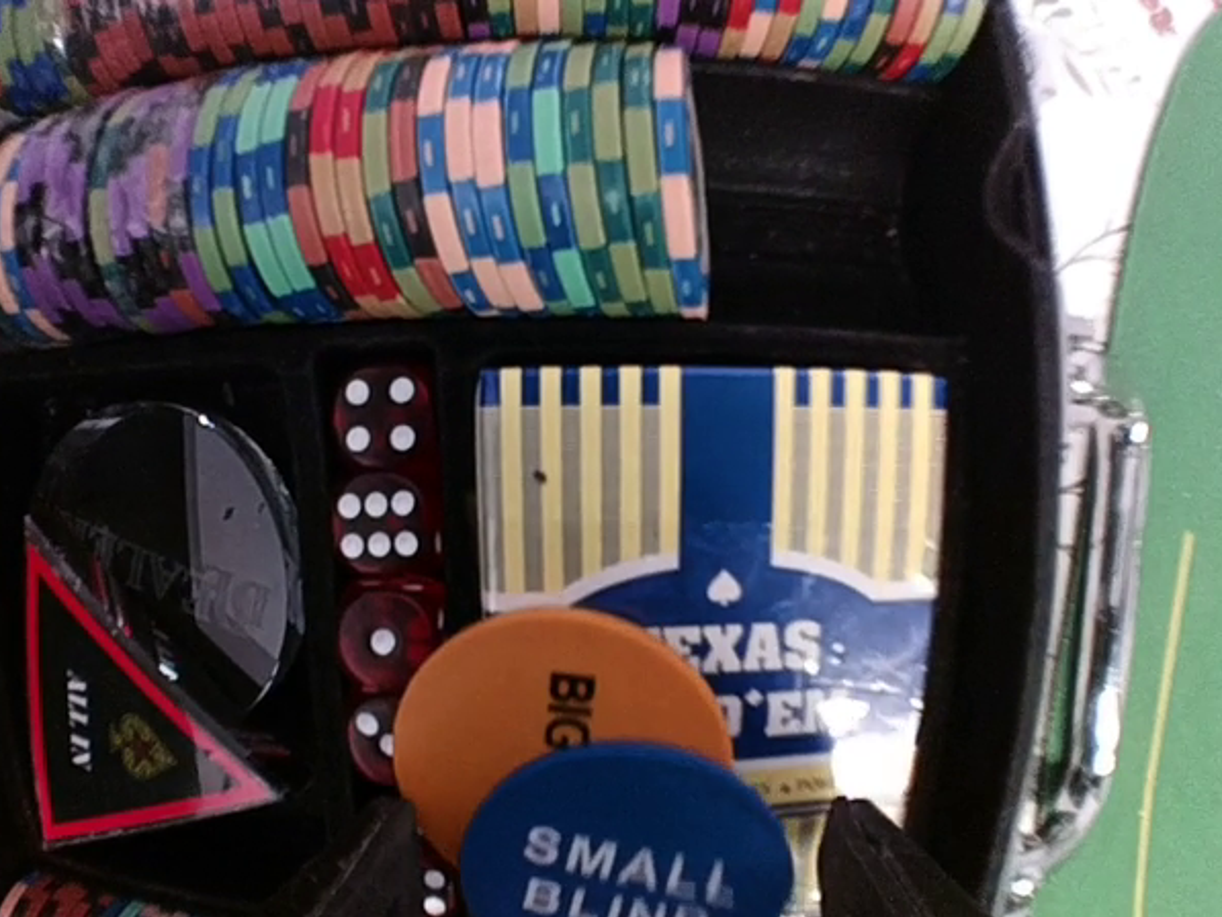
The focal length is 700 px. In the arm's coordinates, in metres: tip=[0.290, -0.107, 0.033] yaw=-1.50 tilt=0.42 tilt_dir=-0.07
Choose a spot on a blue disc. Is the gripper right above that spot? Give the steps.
Blue disc: pixel (625, 872)
Going straight down, the gripper lands at: (621, 835)
Offset right in the picture ≈ 0.000 m
Offset up in the picture ≈ -0.002 m
Picture right, in the arm's axes = (cos(yaw), sin(yaw)) = (cos(-1.50), sin(-1.50)) = (0.071, -0.997)
Picture up, in the arm's axes = (-sin(yaw), cos(yaw)) = (0.997, 0.071)
Move = offset right × picture right + offset up × picture up = 0.000 × (0.071, -0.997) + (-0.002) × (0.997, 0.071) = (-0.002, 0.000) m
Goal = tip + move = (0.290, -0.107) + (-0.002, 0.000) = (0.288, -0.107) m
Length of the move = √((-0.002)² + 0.000²) = 0.002 m
Lined up (within 0.02 m)? 0.002 < 0.02, so yes
